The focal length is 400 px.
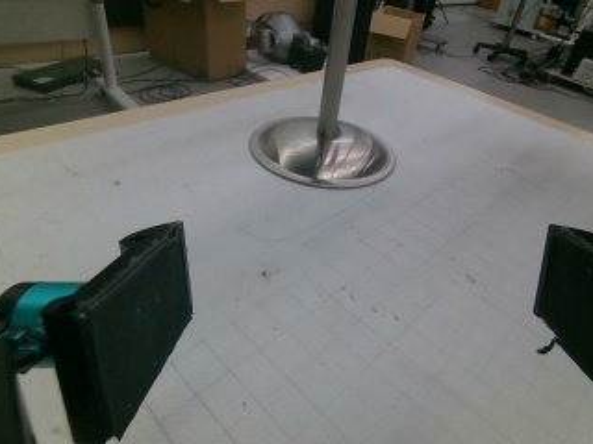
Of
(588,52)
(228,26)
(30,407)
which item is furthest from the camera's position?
(588,52)

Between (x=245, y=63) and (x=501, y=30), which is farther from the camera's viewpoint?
(x=501, y=30)

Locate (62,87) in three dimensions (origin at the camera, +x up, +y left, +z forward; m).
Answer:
(0.628, 1.091, 1.941)

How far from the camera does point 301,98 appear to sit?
0.521 m

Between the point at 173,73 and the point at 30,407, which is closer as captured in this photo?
the point at 30,407

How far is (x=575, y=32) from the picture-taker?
10.320 ft

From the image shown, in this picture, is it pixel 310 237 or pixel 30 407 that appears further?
pixel 310 237

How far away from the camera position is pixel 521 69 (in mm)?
3049

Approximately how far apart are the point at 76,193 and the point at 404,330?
0.263 m

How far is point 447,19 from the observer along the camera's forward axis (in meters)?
3.983

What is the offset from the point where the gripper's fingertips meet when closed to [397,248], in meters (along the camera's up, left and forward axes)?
(-0.013, -0.060, 0.189)

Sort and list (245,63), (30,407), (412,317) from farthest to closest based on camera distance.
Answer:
(245,63) → (412,317) → (30,407)

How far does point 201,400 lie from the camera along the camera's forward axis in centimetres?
19.9

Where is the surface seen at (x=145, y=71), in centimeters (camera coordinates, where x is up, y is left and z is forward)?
(81.6, 81.2, 222.1)

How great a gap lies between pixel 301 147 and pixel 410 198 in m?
0.121

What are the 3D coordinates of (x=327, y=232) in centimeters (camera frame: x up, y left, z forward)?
(-0.8, -2.4, 31.0)

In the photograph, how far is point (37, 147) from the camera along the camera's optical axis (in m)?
0.368

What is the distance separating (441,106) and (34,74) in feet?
6.776

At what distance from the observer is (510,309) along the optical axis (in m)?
0.263

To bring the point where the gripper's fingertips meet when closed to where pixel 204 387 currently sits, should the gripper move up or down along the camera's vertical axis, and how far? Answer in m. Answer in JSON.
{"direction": "down", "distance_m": 0.076}

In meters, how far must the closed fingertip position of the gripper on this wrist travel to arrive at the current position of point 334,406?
0.123

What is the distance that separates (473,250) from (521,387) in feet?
0.382

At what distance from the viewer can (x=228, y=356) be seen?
0.720 feet

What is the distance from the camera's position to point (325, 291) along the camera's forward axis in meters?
0.262

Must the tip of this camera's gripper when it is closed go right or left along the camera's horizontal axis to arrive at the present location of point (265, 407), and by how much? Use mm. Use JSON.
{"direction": "left", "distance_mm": 32}

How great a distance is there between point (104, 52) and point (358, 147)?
1745mm

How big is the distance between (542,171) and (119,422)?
18.95 inches
